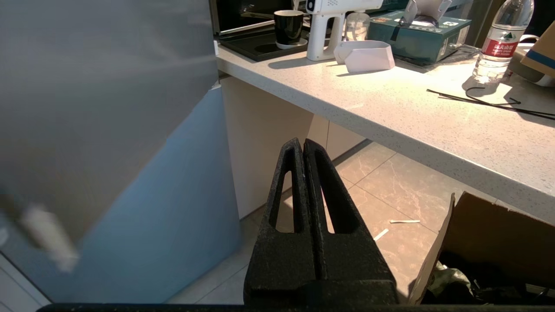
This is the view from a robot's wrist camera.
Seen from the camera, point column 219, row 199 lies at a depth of 1033 millimeters.
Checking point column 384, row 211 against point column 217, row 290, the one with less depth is point column 217, row 290.
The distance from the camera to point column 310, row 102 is 643 millimeters.
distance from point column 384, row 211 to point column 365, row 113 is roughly 1054 millimeters
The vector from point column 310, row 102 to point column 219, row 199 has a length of 560 millimeters.
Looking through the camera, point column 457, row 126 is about 525 millimeters away.
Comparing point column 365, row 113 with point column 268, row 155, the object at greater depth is point column 268, row 155.
